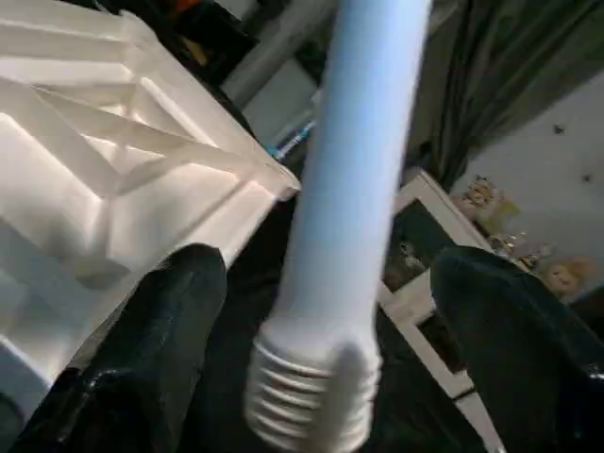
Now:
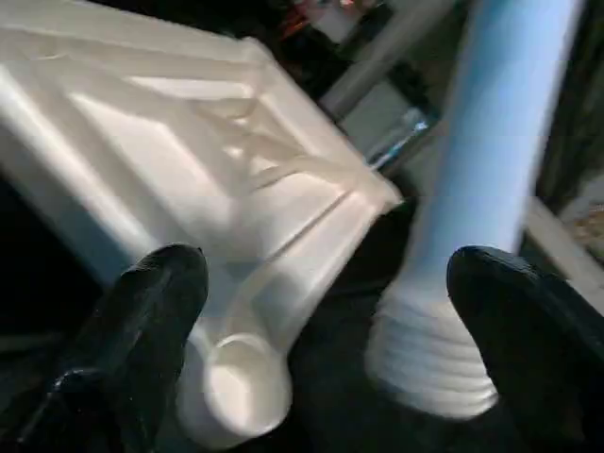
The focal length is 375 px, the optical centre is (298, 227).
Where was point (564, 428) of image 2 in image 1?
on the gripper
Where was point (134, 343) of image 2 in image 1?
on the gripper
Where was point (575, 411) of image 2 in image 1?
on the gripper
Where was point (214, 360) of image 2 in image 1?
hidden
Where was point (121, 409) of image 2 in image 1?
on the gripper
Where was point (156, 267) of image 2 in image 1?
on the gripper
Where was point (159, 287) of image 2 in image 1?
on the gripper
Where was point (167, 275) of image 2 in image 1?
on the gripper
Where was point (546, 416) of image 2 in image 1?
on the gripper
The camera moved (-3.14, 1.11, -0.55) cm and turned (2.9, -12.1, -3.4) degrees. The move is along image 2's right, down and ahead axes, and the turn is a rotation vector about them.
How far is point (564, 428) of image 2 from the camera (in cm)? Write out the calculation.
In image 1: it moves with the camera, so can't triangulate
Estimated depth ~ 7.0 cm
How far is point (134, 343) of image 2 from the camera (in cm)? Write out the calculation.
In image 1: it moves with the camera, so can't triangulate
Estimated depth ~ 6.2 cm
